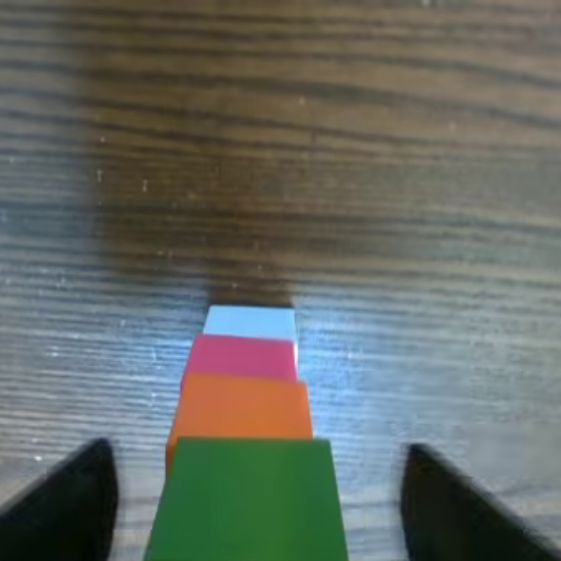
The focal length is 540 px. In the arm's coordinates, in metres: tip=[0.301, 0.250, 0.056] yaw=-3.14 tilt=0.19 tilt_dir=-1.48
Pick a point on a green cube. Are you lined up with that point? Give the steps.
Green cube: at (245, 503)
Spot straight below the gripper: (264, 332)
Offset right in the picture ≈ -0.001 m
Offset up in the picture ≈ 0.010 m (measured in the arm's xy plane; from this camera angle, the point appears below the landing spot)
Picture right, in the arm's axes = (cos(yaw), sin(yaw)) = (cos(-3.14), sin(-3.14)) = (-1.000, -0.002)
Picture up, in the arm's axes = (-sin(yaw), cos(yaw)) = (0.002, -1.000)
Move = offset right × picture right + offset up × picture up = -0.001 × (-1.000, -0.002) + 0.010 × (0.002, -1.000) = (0.001, -0.010) m
New position = tip + move = (0.301, 0.250) + (0.001, -0.010) = (0.302, 0.240) m
Distance to move = √(0.001² + (-0.010)²) = 0.010 m
Lined up (within 0.02 m)? 0.010 < 0.02, so yes
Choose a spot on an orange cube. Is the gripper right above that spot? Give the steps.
Orange cube: at (245, 407)
Spot straight below the gripper: (264, 332)
Offset right in the picture ≈ -0.002 m
Offset up in the picture ≈ 0.009 m (measured in the arm's xy plane; from this camera angle, the point appears below the landing spot)
Picture right, in the arm's axes = (cos(yaw), sin(yaw)) = (cos(-3.14), sin(-3.14)) = (-1.000, -0.002)
Picture up, in the arm's axes = (-sin(yaw), cos(yaw)) = (0.002, -1.000)
Move = offset right × picture right + offset up × picture up = -0.002 × (-1.000, -0.002) + 0.009 × (0.002, -1.000) = (0.002, -0.009) m
New position = tip + move = (0.301, 0.250) + (0.002, -0.009) = (0.303, 0.241) m
Distance to move = √(0.002² + (-0.009)²) = 0.009 m
Lined up (within 0.02 m)? 0.009 < 0.02, so yes
